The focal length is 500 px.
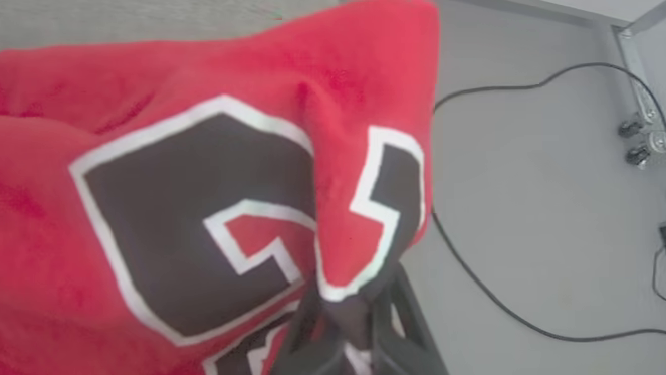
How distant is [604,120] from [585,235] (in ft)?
0.99

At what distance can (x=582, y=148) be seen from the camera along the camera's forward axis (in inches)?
40.39

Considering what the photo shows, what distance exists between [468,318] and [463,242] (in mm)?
124

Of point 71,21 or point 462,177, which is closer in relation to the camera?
point 71,21

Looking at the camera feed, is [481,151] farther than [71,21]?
Yes

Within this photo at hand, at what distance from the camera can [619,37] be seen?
3.981 ft

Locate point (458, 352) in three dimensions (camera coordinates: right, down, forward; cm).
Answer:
(19.5, 25.5, 75.9)

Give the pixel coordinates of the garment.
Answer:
(5, 228)

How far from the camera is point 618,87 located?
1.14 m

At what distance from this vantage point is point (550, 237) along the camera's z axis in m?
0.91

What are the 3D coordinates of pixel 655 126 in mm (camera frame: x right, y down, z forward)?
(732, -138, 1098)

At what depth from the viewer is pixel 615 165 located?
1.04 m

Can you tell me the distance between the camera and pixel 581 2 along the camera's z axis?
3.447ft

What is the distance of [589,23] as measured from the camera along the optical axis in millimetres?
1183

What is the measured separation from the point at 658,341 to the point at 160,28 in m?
1.04

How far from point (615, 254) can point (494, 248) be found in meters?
0.29

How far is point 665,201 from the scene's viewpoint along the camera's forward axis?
106.9 centimetres
